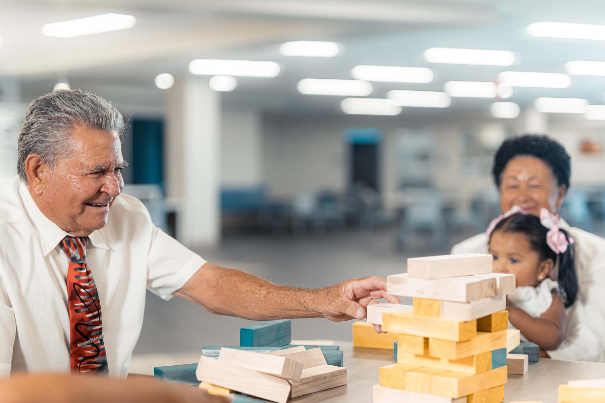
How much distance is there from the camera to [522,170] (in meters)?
2.35

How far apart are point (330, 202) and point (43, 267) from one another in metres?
14.7

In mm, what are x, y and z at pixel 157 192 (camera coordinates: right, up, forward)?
(-2584, 153, 11667)

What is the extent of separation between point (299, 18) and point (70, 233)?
550 cm

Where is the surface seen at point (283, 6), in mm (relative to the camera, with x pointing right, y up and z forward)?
(-190, 1936, 6446)

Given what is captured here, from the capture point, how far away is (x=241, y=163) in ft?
55.5

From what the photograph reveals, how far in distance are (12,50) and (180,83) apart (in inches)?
127

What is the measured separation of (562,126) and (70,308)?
20082 mm

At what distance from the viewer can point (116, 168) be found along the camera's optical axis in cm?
167

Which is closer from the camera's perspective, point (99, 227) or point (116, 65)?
point (99, 227)

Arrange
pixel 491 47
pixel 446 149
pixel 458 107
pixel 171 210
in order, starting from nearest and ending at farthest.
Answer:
pixel 491 47 < pixel 171 210 < pixel 458 107 < pixel 446 149

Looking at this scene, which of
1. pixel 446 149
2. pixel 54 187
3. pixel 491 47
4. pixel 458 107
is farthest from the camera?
pixel 446 149

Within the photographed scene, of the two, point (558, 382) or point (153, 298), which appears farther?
point (153, 298)

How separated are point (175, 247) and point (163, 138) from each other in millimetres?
16017

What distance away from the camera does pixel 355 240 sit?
508 inches

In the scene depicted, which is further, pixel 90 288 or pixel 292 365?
pixel 90 288

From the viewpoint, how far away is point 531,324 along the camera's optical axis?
1.78m

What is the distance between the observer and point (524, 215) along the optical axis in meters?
2.07

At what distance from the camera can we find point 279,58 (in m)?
9.62

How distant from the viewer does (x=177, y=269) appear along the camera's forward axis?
1894 mm

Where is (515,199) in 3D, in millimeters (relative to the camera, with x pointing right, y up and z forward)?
(778, 8, 2349)

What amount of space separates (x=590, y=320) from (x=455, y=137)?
18.0 meters

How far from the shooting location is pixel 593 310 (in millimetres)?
2020
